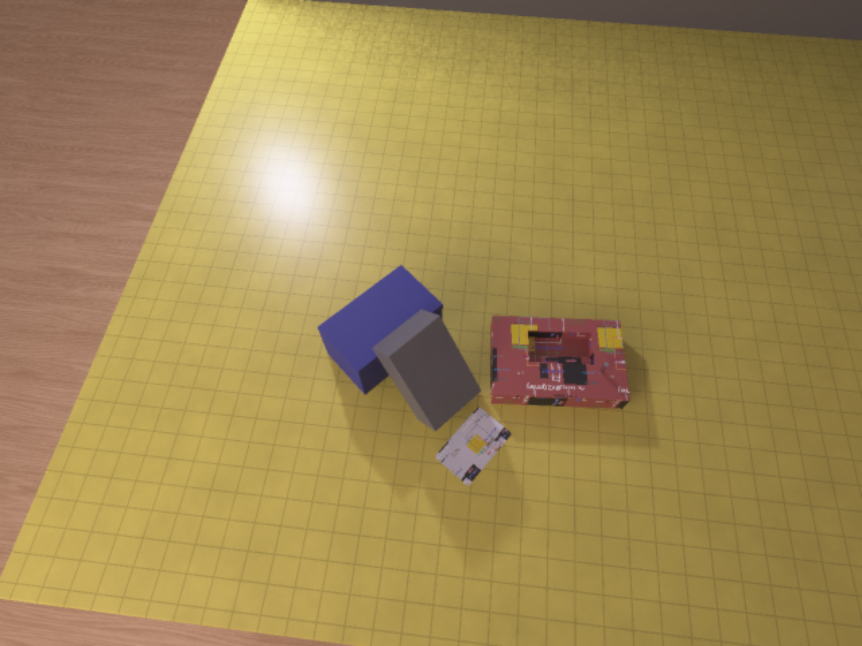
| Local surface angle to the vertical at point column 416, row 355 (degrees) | 42° |
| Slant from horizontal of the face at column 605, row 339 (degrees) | 0° |
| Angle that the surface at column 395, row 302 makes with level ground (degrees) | 0° |
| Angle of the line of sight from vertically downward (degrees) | 28° |
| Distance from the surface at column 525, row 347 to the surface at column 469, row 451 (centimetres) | 15cm |
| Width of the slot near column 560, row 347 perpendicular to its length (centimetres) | 5cm |
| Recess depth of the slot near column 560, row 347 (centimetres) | 2cm |
